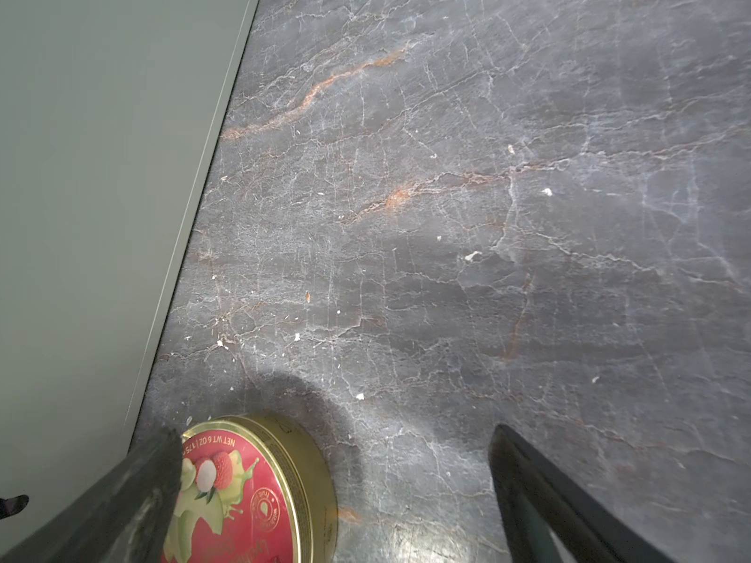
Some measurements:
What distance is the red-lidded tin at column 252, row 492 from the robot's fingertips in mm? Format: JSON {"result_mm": 83}
